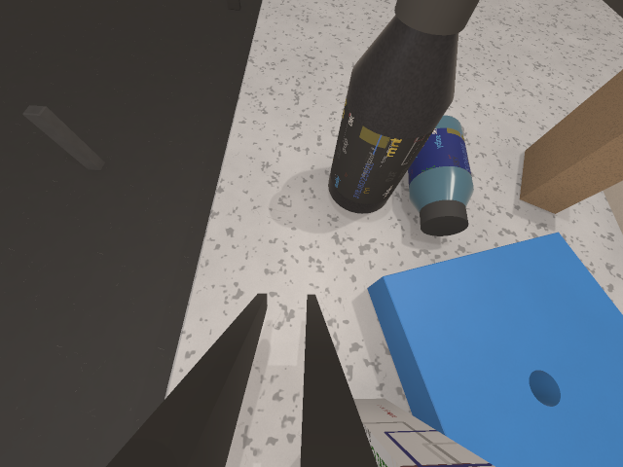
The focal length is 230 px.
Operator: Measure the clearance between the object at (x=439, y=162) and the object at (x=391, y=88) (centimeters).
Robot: 0.9 centimeters
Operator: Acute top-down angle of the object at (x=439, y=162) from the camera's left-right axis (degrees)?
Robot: 82 degrees
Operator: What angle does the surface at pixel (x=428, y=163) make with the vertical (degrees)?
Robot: 44 degrees
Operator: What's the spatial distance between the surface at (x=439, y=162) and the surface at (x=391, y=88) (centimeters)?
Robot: 8.4 centimeters
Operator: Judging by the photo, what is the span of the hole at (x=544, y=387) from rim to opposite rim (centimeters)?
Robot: 1.5 centimeters
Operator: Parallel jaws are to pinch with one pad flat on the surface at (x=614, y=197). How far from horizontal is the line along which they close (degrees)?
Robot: 0 degrees
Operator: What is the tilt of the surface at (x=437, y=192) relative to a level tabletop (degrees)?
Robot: 44 degrees
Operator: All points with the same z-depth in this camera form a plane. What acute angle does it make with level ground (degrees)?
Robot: 26 degrees
